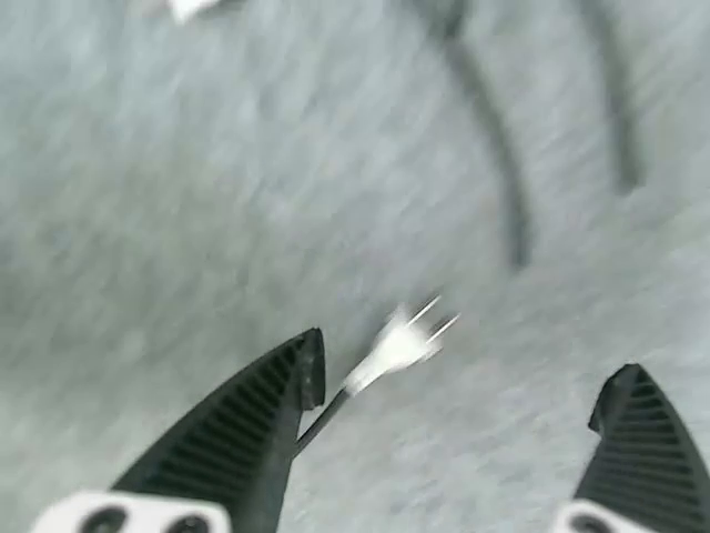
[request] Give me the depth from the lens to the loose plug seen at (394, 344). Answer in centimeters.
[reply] Looks like 21.8 cm.
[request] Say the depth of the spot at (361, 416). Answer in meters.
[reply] Looks like 0.241 m.
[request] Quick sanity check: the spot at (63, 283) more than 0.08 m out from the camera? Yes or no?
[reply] yes
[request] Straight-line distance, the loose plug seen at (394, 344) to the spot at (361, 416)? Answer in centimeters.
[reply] They're about 4.7 cm apart.
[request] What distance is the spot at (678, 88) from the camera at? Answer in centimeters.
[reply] Its depth is about 19.9 cm.
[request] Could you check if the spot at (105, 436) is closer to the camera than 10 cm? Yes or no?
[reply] no
